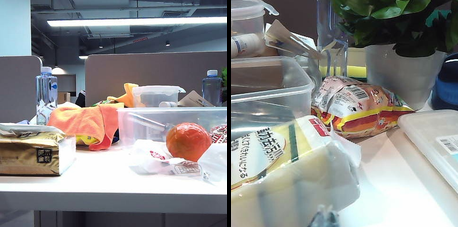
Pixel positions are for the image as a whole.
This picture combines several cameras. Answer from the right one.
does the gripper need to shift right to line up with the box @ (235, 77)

No.

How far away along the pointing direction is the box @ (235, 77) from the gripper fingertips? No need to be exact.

That'd be 33cm.

